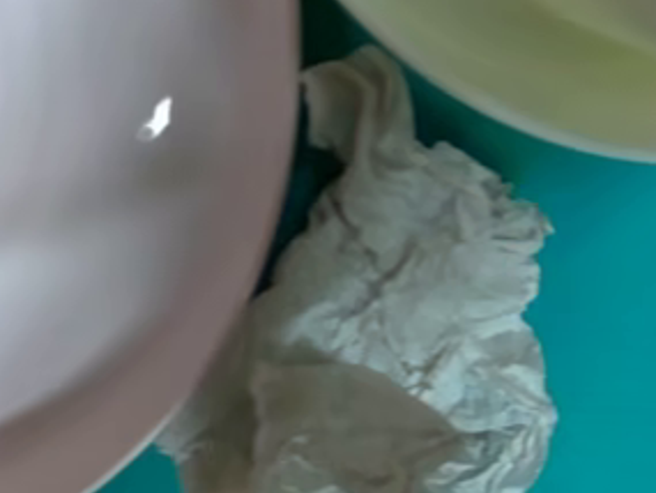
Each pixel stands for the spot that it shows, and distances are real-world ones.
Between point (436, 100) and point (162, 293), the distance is 6 centimeters.
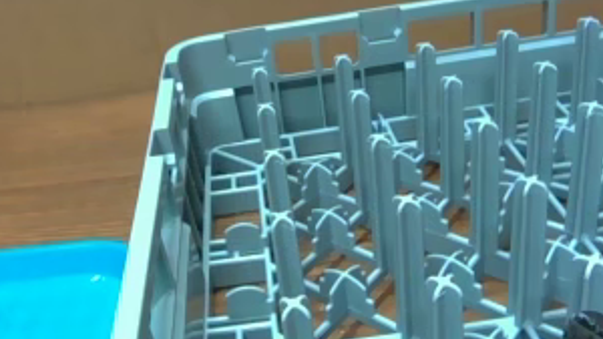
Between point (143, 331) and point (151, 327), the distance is 2 centimeters.
